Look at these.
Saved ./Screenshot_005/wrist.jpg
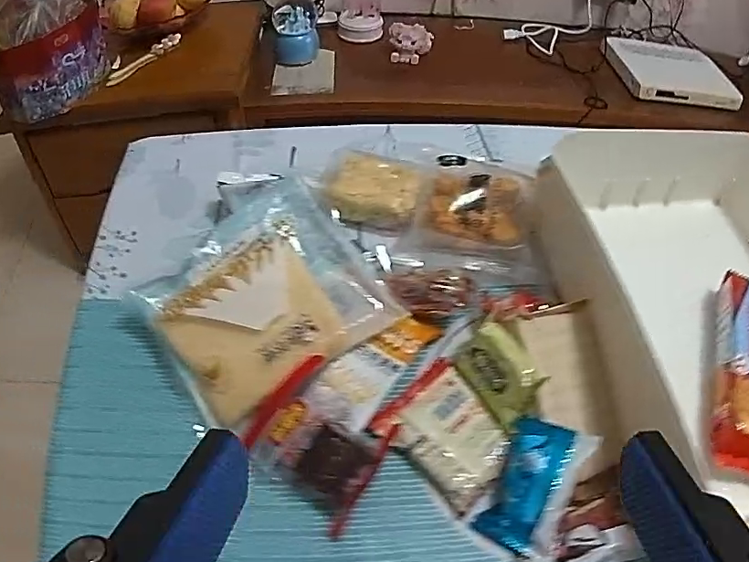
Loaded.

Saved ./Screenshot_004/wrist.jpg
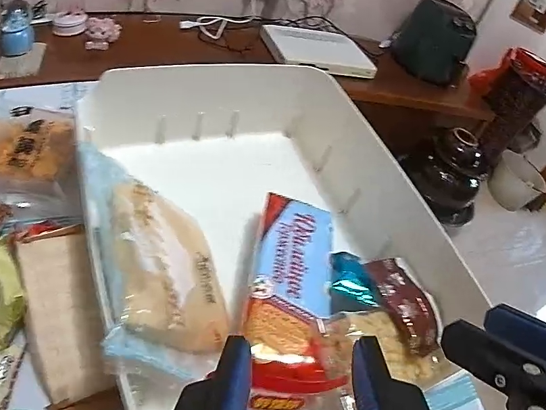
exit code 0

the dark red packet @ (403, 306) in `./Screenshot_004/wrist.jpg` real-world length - 8.0 cm
